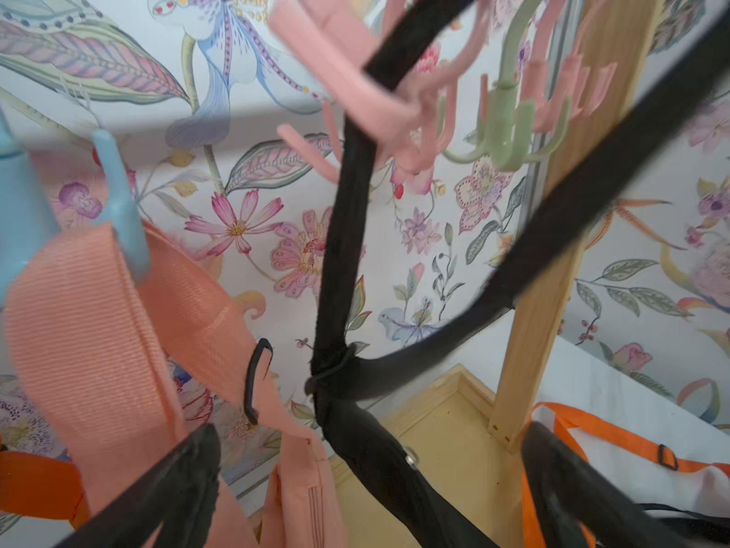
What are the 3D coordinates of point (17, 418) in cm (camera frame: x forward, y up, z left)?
(31.7, -13.4, 34.6)

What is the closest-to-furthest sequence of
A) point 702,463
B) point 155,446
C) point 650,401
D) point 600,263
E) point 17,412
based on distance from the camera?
1. point 155,446
2. point 17,412
3. point 702,463
4. point 650,401
5. point 600,263

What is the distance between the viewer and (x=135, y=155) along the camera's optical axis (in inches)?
11.26

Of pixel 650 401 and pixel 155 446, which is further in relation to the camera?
pixel 650 401

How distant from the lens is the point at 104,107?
0.858 ft

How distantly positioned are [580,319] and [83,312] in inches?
31.79

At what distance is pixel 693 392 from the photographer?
21.14 inches

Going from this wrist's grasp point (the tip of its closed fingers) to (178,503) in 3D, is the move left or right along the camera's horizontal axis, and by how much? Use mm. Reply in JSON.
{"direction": "left", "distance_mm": 50}

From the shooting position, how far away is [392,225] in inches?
19.71

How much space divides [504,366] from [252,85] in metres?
0.447

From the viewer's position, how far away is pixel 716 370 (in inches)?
19.74

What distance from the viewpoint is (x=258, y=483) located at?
1.621 ft

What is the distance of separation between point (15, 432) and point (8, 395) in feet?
0.144

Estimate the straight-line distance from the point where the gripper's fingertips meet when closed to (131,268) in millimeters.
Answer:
94

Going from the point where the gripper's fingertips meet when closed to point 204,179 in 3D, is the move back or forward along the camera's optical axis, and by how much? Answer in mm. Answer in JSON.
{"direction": "forward", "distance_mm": 230}

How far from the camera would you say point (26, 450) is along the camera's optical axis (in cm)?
33.2

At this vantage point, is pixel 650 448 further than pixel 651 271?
No

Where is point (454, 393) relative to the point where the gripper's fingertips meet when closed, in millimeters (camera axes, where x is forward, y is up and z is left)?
(468, -156, -162)

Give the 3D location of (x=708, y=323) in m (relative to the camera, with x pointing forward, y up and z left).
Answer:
(0.490, -0.076, -0.564)

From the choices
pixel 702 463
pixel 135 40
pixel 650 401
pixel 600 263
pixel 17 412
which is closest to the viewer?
pixel 135 40

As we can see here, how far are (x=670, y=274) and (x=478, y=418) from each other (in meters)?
0.400

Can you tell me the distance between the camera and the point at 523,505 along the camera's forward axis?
15.21 inches

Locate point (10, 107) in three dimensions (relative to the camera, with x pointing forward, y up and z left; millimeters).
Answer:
(234, 117, 266)

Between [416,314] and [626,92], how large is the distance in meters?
0.468

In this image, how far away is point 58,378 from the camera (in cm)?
9.7

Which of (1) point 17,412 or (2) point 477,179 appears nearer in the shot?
(1) point 17,412

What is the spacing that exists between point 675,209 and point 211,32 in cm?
67.8
